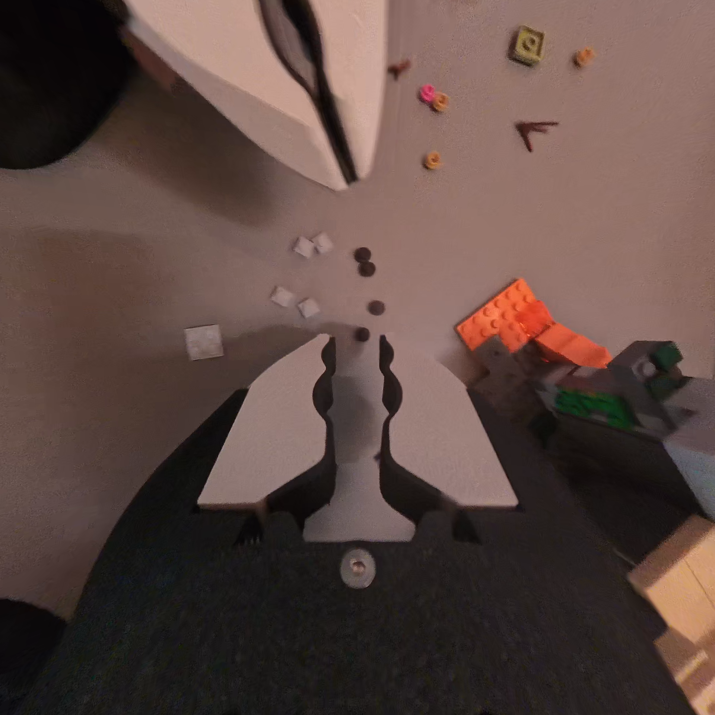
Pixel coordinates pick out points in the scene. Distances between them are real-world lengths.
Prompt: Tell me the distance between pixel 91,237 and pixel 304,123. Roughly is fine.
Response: Straight line: 0.13 m.

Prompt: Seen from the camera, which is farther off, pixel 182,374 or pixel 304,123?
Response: Pixel 182,374 is more distant.

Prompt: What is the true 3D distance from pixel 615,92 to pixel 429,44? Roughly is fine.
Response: Approximately 0.11 m.

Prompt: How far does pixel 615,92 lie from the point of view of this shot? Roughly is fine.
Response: I'd say 0.18 m.

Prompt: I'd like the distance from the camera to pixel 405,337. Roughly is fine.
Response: Approximately 0.17 m.

